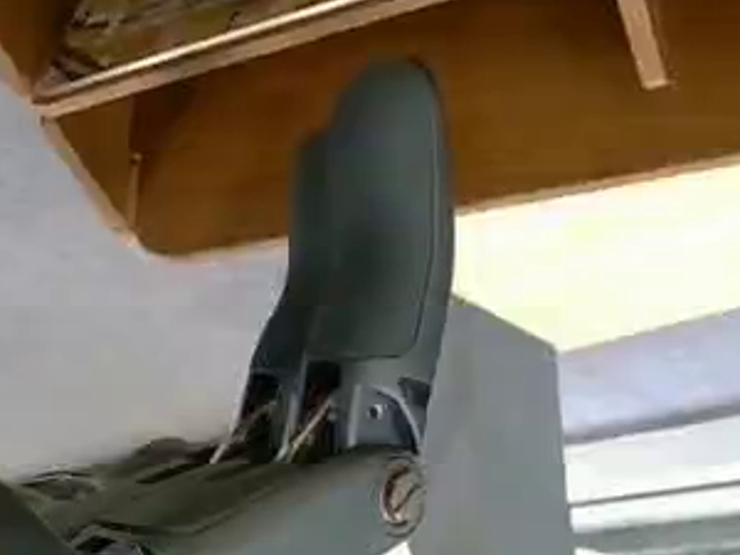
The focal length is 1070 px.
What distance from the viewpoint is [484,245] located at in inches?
19.75

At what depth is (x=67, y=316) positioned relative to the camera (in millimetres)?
2341

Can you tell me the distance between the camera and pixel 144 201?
0.199m

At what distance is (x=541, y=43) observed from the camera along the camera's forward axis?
0.580ft

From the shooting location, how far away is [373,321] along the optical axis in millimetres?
133

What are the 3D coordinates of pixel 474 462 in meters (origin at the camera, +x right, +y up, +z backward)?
(0.118, -0.212, -1.250)

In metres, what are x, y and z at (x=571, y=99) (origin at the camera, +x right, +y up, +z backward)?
(0.032, 0.028, -0.171)

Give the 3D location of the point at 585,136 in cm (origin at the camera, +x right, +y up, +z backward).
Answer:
(3.3, 2.2, -16.9)

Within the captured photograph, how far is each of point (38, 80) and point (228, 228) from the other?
0.136 ft

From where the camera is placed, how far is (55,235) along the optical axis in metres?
2.020

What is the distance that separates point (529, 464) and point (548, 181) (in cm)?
119.5

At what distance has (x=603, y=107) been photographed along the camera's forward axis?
0.169 m

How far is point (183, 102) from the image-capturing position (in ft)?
0.669

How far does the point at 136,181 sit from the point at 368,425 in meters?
0.090

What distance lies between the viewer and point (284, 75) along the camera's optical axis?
198mm
